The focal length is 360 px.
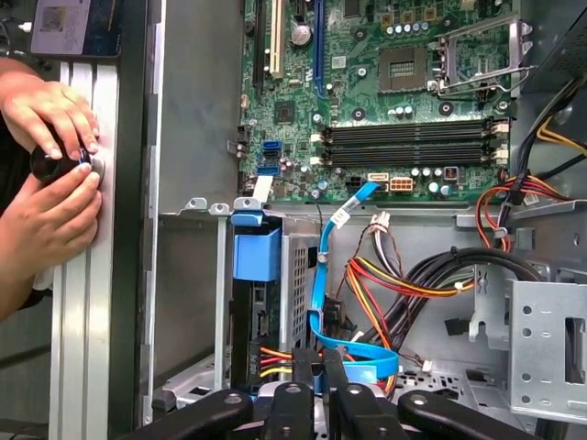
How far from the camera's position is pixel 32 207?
0.404m

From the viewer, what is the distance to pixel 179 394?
22.4 cm

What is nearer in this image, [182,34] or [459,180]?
[182,34]

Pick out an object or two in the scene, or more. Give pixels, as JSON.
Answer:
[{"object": "blue data cable", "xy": [318, 276]}]

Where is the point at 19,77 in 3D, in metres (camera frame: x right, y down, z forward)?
(-0.328, -0.177, 0.429)

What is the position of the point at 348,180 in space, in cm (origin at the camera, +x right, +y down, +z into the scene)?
(4.9, -4.0, 32.6)

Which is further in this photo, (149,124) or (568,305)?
(149,124)

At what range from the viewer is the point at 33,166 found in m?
0.415

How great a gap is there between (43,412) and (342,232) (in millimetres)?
1493

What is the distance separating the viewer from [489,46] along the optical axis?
304 mm

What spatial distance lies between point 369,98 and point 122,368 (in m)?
0.292

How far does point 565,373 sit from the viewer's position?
0.160 m

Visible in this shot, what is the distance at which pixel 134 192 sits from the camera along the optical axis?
0.218m

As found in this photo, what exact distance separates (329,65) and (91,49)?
306 mm

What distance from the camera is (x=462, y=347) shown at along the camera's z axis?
1.045 feet

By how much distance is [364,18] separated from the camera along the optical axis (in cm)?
33.7

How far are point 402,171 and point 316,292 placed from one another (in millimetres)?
134
